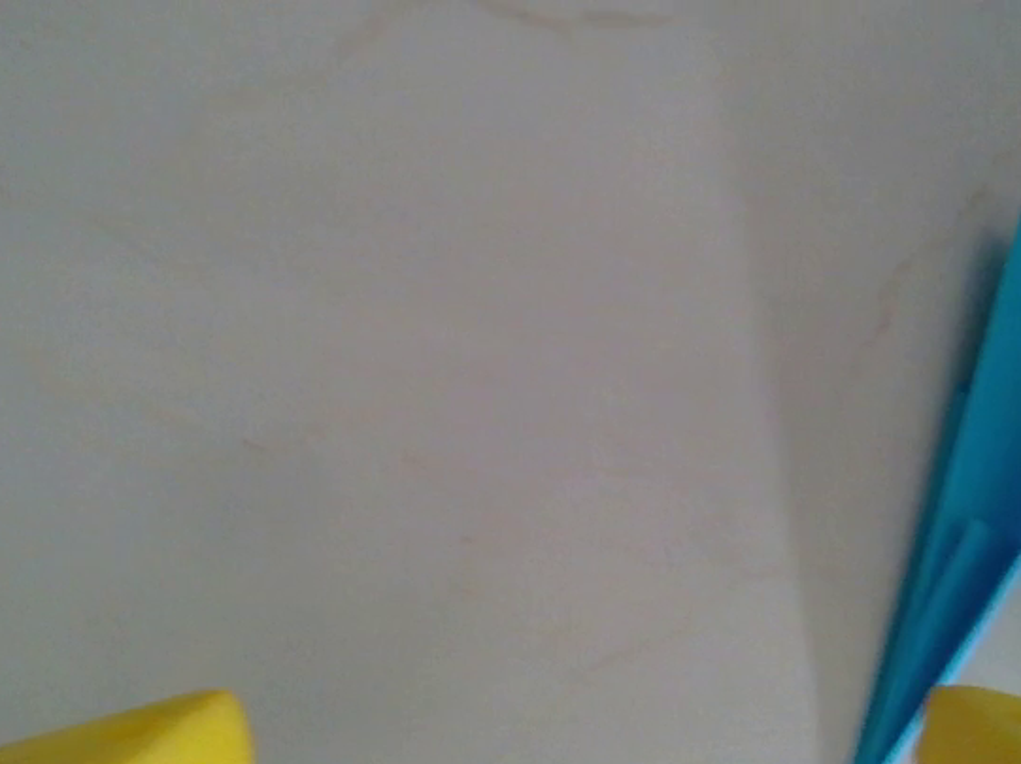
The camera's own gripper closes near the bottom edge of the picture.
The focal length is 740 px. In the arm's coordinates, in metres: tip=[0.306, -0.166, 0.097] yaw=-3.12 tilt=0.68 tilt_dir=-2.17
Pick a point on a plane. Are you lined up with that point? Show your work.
Plane: pixel (1012, 491)
Spot straight below the gripper: (429, 636)
Error right in the image ≈ 0.181 m
Error up in the image ≈ 0.031 m
Image right, in the arm's axes = (cos(yaw), sin(yaw)) = (cos(-3.12), sin(-3.12)) = (-1.000, -0.022)
Image up, in the arm's axes = (-sin(yaw), cos(yaw)) = (0.022, -1.000)
Move = error right * image right + error up * image up = 0.181 * (-1.000, -0.022) + 0.031 * (0.022, -1.000) = (-0.180, -0.035) m
Goal = tip + move = (0.306, -0.166) + (-0.180, -0.035) = (0.126, -0.201) m
Distance to move = sqrt((-0.180)^2 + (-0.035)^2) = 0.183 m
Lined up (within 0.02 m)? 0.183 >= 0.02, so no
